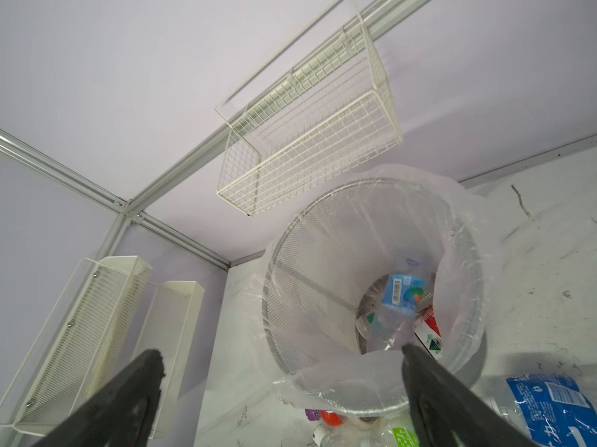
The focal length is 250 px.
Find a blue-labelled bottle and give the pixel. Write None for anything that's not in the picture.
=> <402, 291>
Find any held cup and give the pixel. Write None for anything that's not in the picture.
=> None
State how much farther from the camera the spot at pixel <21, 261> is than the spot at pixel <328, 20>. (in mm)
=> 165
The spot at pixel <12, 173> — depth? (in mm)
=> 535
